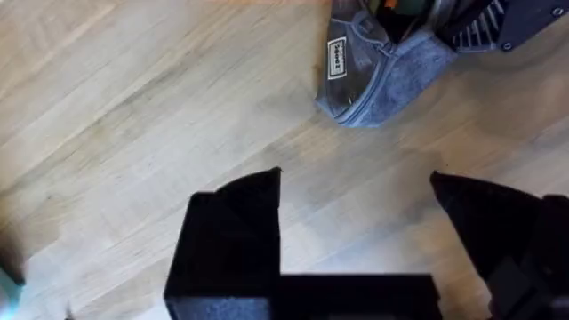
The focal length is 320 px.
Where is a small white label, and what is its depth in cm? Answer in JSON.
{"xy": [336, 59], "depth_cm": 30.8}
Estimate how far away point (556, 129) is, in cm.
32.6
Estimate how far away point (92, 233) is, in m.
0.405
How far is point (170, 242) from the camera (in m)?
0.393
